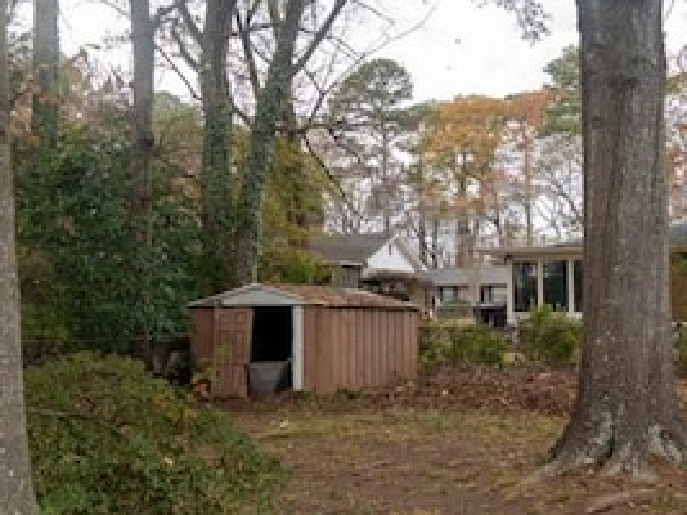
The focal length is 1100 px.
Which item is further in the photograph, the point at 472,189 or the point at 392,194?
the point at 472,189

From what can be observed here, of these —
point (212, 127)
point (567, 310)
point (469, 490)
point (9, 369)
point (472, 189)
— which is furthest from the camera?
point (472, 189)

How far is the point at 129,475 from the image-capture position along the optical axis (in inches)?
177

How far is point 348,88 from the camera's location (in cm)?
2675

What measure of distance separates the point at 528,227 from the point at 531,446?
36689mm

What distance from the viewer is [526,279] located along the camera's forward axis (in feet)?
102

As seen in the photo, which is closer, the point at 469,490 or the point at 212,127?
the point at 469,490

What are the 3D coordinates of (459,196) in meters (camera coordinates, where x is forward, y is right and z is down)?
(44.98, 4.74, -2.47)

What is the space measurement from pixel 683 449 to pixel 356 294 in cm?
915

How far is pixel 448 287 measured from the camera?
4684 centimetres

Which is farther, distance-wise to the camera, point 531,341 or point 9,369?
point 531,341

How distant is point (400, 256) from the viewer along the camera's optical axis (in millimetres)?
40818

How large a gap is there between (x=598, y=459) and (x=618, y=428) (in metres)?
0.25

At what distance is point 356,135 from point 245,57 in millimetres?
3471

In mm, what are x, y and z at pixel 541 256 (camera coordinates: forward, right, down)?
(30056, 5420, -32)

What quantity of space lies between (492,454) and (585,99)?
3016 millimetres

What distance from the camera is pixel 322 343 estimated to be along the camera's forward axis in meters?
14.8

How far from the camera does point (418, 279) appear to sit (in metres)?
40.0

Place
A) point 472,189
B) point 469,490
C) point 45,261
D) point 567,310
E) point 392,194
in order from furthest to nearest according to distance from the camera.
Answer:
1. point 472,189
2. point 392,194
3. point 567,310
4. point 45,261
5. point 469,490

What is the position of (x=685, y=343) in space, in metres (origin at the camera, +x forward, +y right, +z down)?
(16.48, 5.14, 1.30)

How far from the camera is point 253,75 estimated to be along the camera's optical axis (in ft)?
75.5

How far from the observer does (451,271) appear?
46.6m

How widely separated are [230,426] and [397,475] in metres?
3.32
